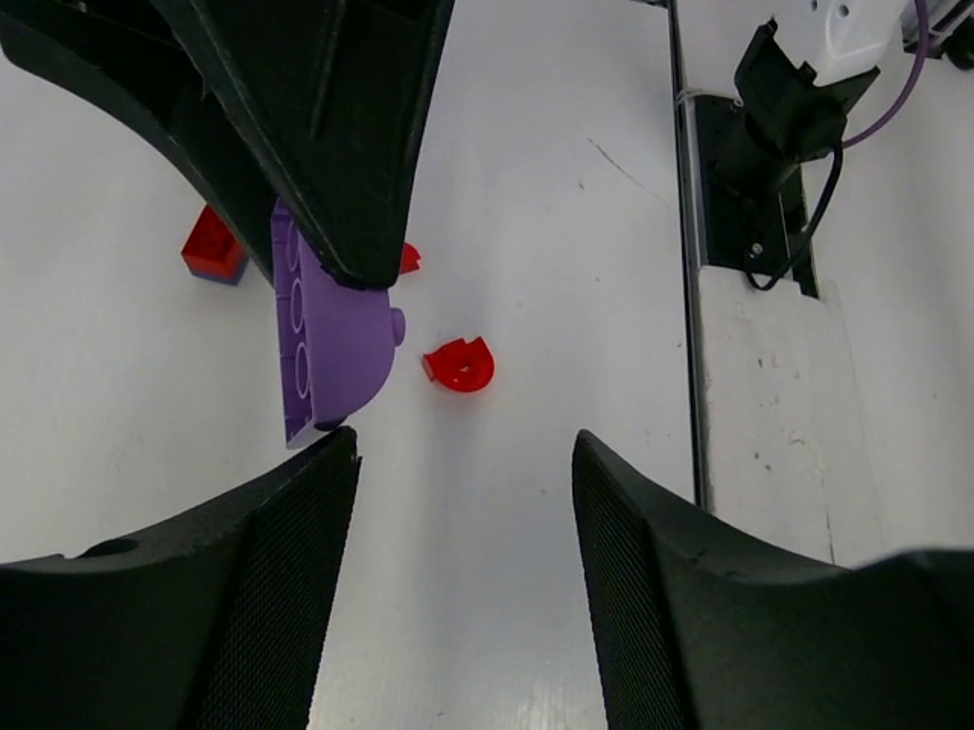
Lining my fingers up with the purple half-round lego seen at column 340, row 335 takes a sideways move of 2.5 centimetres left.
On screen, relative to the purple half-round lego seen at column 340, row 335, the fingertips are lower.
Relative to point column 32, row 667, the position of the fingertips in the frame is higher.
